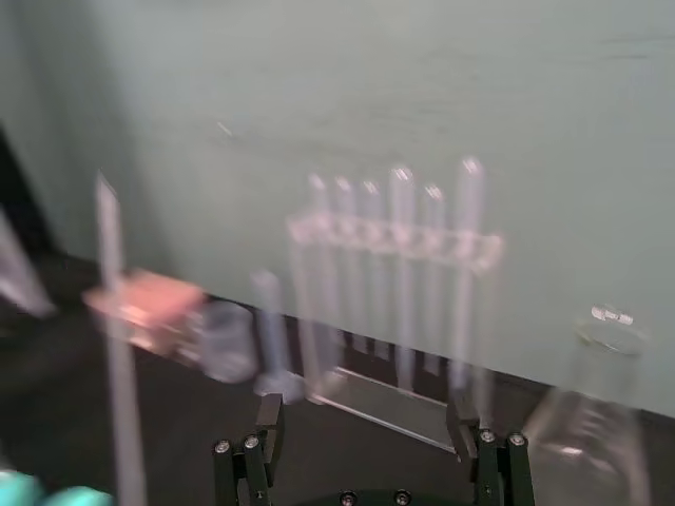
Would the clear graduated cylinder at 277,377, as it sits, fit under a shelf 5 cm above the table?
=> no
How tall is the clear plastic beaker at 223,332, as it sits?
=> roughly 6.8 cm
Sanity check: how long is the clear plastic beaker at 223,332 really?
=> roughly 8.8 cm
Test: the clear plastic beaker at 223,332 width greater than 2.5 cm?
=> yes
